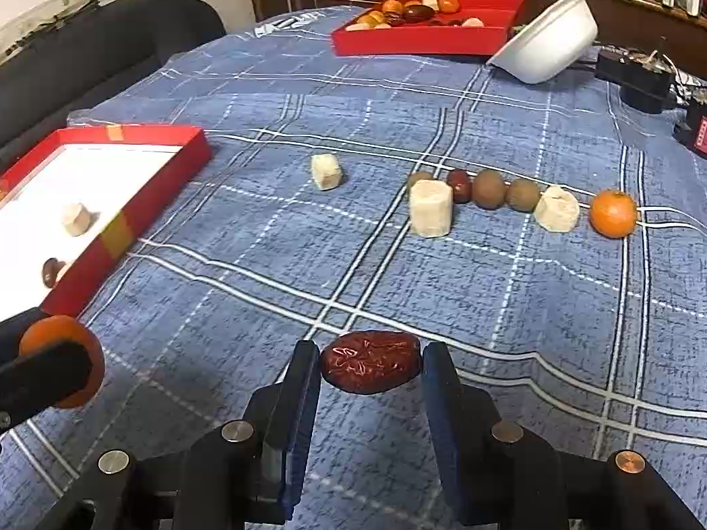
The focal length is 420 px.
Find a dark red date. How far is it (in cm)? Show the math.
Pixel: (360, 362)
Edge pixels: (371, 330), (371, 393)
Apparent size = 393 - 330 = 63 px
True size ≈ 1.9 cm
Distance = focal length · true size / apparent size = 420 · 1.9 / 63 = 12.7 cm
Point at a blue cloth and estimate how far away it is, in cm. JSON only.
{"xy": [701, 341], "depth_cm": 17.2}
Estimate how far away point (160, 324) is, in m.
0.218
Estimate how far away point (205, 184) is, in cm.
31.5
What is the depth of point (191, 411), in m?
0.179
